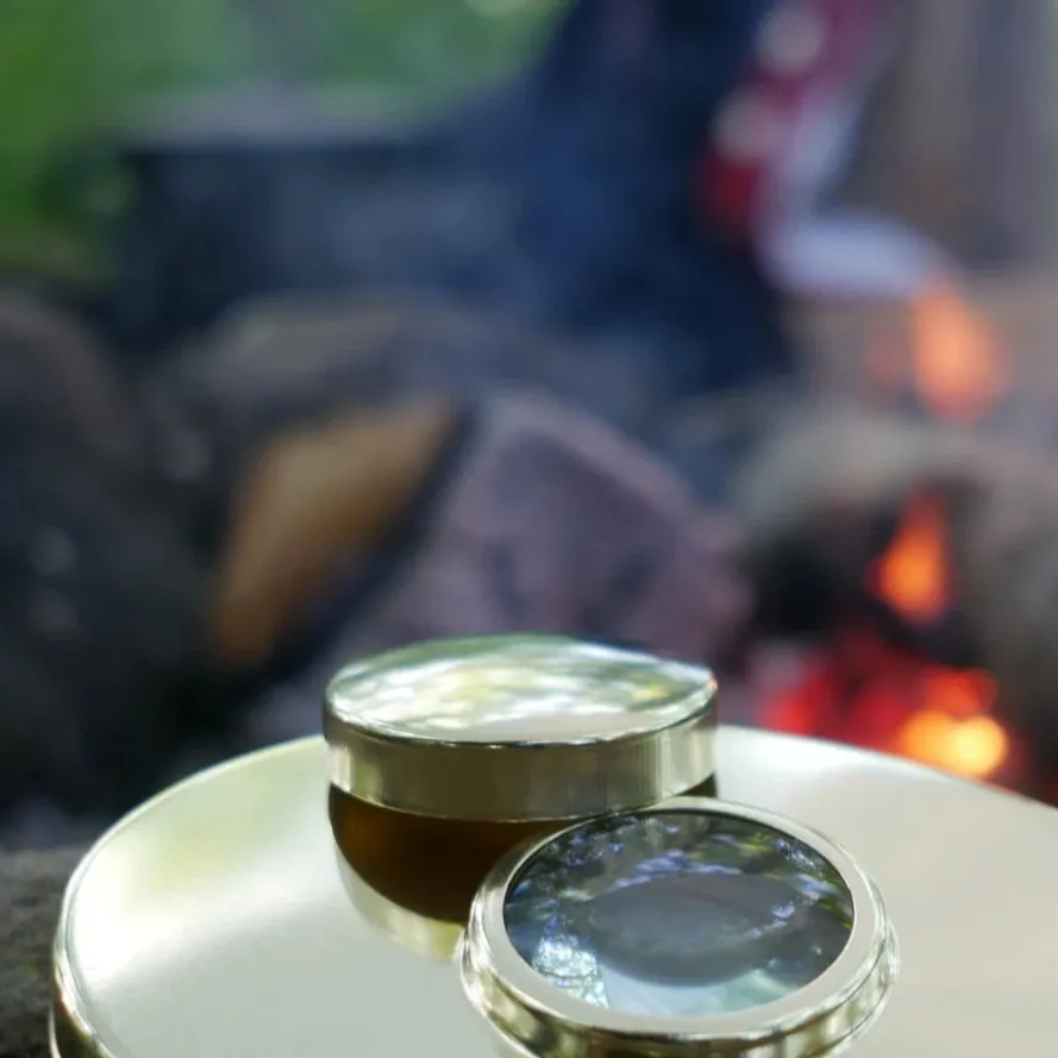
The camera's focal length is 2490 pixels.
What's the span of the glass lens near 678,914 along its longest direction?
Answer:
3.1 centimetres
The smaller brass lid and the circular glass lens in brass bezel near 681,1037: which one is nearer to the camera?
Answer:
the circular glass lens in brass bezel
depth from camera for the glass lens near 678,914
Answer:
21.9 centimetres
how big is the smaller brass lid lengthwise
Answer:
3.8 centimetres
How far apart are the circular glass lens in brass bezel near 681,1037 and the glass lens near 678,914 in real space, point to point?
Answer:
1.9 centimetres
